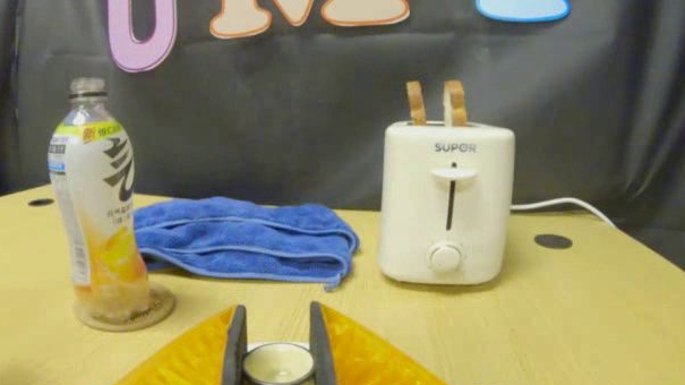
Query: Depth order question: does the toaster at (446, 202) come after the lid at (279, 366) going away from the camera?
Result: Yes.
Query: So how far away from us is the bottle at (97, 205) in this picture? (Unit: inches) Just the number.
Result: 8.7
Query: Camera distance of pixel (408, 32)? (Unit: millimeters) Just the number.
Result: 596
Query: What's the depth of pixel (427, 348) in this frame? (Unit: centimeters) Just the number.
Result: 25.9
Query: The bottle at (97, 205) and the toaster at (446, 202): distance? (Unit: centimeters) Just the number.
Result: 29.5
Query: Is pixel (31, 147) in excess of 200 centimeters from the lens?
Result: No.
